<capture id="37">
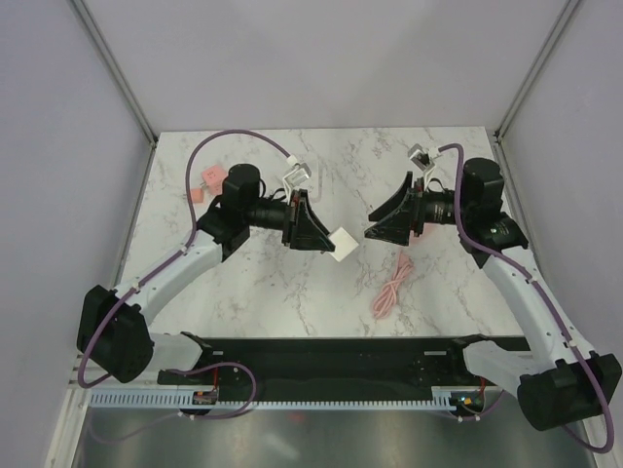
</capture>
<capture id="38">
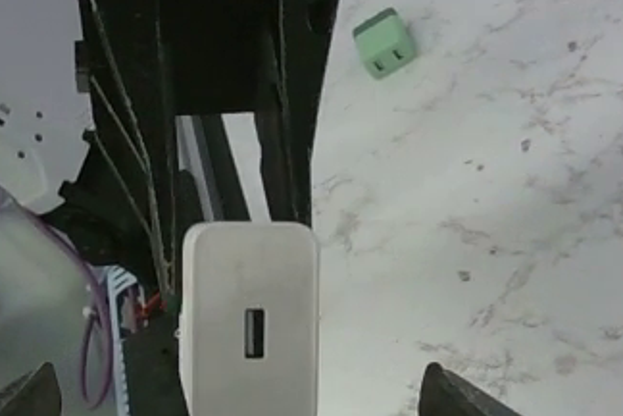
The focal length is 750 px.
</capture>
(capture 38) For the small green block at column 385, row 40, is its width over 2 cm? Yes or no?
yes
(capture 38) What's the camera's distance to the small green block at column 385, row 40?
61.5 cm
